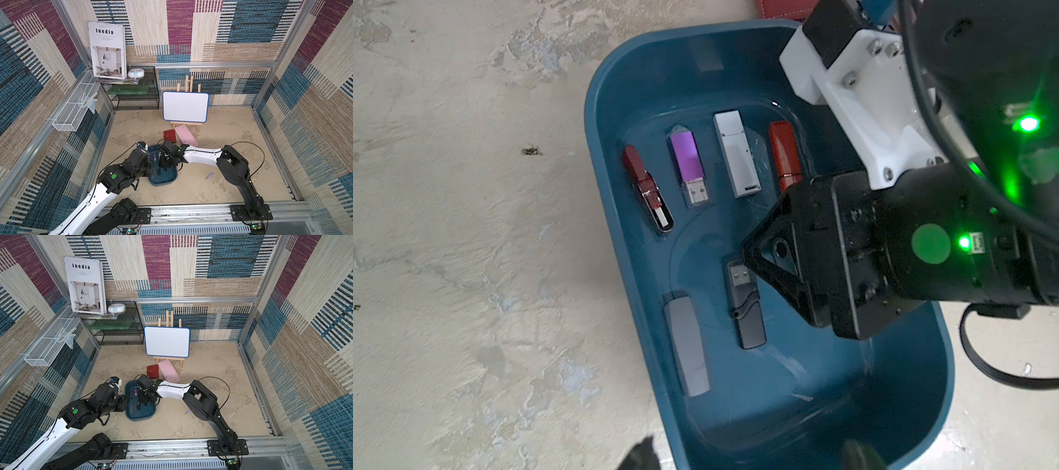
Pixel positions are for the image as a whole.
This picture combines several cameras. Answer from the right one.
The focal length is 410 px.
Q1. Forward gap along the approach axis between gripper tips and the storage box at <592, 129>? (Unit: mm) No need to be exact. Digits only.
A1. 143

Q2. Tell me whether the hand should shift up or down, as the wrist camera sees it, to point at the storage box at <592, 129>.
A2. up

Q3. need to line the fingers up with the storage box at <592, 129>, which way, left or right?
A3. left

